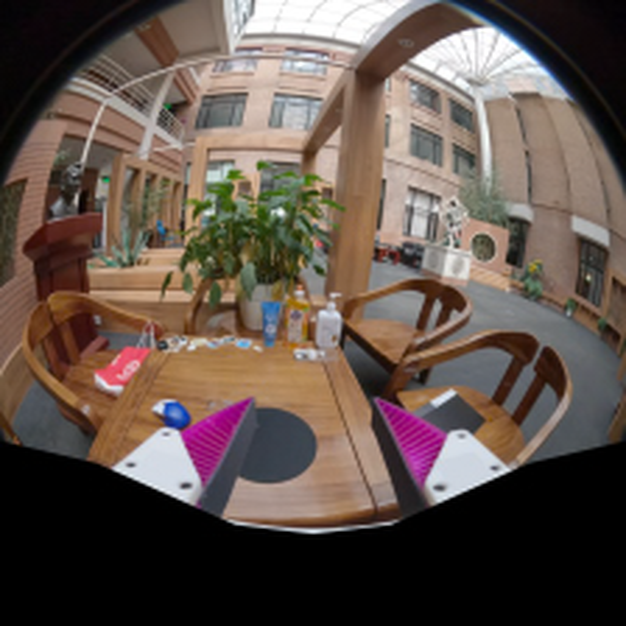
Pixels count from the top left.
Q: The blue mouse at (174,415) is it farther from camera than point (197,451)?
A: yes
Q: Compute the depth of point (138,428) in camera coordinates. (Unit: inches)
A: around 15.6 inches
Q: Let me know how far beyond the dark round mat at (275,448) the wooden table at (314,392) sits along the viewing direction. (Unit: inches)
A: around 7.6 inches
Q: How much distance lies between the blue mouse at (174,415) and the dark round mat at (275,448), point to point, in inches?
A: around 9.2 inches
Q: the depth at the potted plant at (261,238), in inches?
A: around 48.0 inches
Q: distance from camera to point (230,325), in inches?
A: around 54.8 inches
